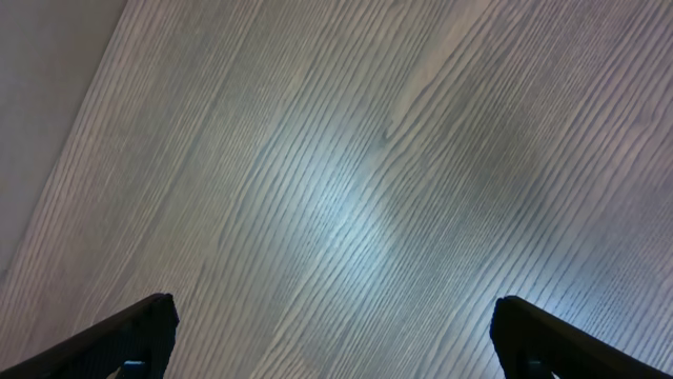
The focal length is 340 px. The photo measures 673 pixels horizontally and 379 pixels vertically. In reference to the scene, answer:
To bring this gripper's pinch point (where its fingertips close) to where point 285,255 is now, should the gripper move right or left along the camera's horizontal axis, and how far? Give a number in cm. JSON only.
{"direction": "left", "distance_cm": 5.8}

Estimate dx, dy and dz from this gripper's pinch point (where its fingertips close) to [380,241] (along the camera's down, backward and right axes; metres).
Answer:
(0.027, -0.298, 0.054)

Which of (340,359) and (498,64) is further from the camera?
(340,359)

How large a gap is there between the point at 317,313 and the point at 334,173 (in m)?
0.168

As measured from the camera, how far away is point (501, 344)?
0.298 feet

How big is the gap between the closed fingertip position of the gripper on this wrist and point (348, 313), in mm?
327

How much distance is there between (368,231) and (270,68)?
225 mm

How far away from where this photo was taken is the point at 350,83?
0.393 metres

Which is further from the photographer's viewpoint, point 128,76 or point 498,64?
point 128,76

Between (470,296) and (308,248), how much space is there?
0.190m

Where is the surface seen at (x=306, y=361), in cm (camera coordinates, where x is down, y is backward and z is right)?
(21.0, -41.1, -3.3)

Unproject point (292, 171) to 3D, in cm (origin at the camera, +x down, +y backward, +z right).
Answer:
(-2.0, -40.8, -4.8)

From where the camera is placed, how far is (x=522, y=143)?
36.4cm

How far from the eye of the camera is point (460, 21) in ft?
1.220

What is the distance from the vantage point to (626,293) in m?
0.351

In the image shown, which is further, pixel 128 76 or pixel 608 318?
pixel 128 76

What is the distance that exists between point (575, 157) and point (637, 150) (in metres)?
0.058

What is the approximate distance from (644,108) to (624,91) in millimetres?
26

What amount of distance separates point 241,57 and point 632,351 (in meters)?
0.540

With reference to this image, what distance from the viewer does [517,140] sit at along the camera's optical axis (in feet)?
1.198

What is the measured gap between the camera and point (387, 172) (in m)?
0.389

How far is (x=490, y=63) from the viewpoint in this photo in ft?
1.206

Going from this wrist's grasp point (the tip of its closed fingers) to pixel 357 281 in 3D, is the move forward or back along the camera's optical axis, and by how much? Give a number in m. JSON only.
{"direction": "forward", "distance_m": 0.303}

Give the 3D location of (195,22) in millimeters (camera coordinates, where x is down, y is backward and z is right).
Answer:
(-207, -424, -173)

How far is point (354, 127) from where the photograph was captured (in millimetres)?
394
